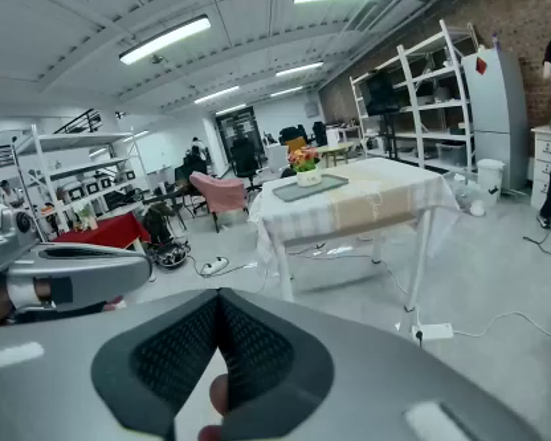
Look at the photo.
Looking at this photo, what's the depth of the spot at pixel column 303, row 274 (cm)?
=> about 171.0 cm
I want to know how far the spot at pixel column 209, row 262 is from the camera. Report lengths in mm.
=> about 2056 mm
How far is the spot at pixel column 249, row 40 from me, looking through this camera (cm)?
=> about 287.6 cm
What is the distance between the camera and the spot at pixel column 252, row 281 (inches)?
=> about 66.5 in
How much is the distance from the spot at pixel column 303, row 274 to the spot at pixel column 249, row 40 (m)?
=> about 3.979 m
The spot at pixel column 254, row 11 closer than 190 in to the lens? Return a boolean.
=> true
